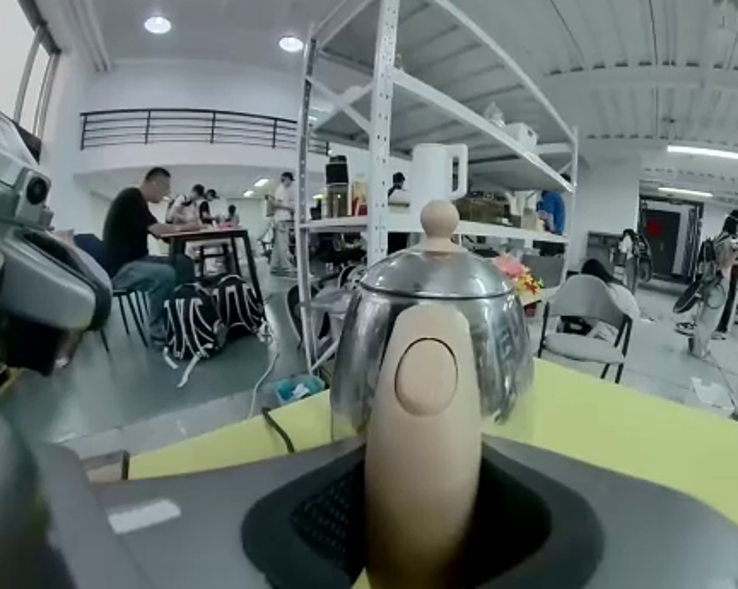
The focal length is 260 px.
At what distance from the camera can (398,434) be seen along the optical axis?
75 millimetres

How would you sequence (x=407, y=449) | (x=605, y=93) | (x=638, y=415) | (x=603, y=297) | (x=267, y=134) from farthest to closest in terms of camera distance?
1. (x=267, y=134)
2. (x=605, y=93)
3. (x=603, y=297)
4. (x=638, y=415)
5. (x=407, y=449)

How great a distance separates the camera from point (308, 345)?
1.286m

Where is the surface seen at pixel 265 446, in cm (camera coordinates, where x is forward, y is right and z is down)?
(26.4, -12.1, 16.5)

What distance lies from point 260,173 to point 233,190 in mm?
713

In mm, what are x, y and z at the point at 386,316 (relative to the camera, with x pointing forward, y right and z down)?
(127, 9, 11)

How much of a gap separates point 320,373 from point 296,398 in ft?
0.576

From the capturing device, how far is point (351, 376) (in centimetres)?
13.6

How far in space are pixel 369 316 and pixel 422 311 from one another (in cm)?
4.1

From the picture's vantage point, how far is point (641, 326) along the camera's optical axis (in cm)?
218.4

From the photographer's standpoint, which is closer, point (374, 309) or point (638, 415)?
point (374, 309)

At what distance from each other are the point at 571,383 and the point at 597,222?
551.0cm

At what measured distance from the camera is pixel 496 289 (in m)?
0.118

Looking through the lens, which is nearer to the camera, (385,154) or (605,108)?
(385,154)

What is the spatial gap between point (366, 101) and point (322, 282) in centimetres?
287.7

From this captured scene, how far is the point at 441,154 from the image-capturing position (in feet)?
2.516

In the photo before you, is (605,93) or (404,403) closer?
(404,403)

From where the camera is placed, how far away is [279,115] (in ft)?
17.890

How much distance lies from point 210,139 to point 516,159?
6.378 meters

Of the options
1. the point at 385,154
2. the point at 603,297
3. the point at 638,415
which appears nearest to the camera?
the point at 638,415

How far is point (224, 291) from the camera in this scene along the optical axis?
5.681 feet

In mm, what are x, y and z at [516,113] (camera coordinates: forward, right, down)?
(1365, 922, -1250)

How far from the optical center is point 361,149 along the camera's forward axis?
126.0 cm
